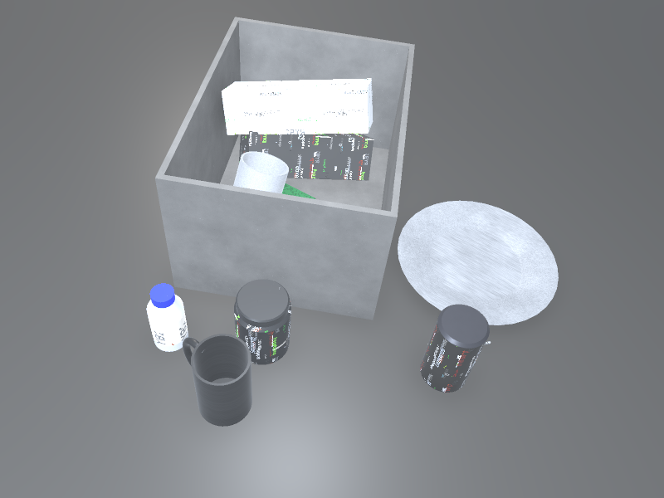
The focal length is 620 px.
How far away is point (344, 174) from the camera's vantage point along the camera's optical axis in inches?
40.81

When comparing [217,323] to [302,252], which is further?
[217,323]

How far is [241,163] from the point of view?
35.01 inches

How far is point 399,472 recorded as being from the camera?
766 mm

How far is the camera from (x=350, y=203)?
3.490 feet

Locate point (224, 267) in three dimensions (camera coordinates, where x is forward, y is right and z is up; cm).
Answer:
(86.9, -15.2, -2.6)

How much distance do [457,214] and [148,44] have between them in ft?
2.54

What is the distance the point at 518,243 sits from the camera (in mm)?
1028

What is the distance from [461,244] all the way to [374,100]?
0.30 metres

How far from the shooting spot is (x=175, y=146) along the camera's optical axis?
2.613ft

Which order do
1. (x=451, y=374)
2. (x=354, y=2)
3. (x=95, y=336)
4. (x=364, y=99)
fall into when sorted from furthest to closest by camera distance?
(x=354, y=2), (x=364, y=99), (x=95, y=336), (x=451, y=374)

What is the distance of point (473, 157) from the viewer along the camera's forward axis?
1178 millimetres

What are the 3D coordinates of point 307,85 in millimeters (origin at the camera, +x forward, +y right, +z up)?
(943, -37, 249)

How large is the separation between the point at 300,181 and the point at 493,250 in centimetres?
35.1

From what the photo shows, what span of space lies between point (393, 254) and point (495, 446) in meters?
0.34

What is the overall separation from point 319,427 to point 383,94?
58.4cm

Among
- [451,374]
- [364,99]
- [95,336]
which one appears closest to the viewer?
[451,374]

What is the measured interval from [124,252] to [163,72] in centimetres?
48.7

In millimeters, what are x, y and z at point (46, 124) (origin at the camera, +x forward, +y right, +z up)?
(1135, -525, 228)

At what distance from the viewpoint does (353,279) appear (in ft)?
2.78

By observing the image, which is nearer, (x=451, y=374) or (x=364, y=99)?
(x=451, y=374)

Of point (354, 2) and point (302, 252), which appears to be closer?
point (302, 252)

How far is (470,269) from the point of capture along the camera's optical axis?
3.241ft
